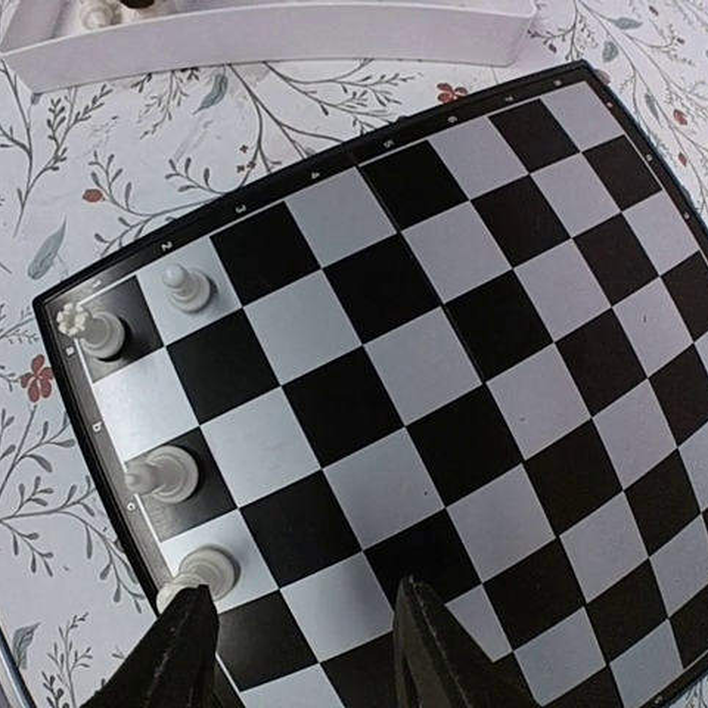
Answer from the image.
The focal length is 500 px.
How big is the gap between the gripper tips and the white pawn seen at (191, 286) (centimeters)?

Roughly 11.3 cm

Relative to the gripper, how far over to the left or right is the board seen at (468, 369) (centimeters)?

Right 5.9 cm

Looking at the wrist camera feed, what's the up/down separation between the board seen at (468, 369) and the gripper's pointing line (centimeters)?

Up 0.9 cm

How far is the board seen at (468, 369) from where the picture was taken (centimeters)?

Roughly 16.9 cm

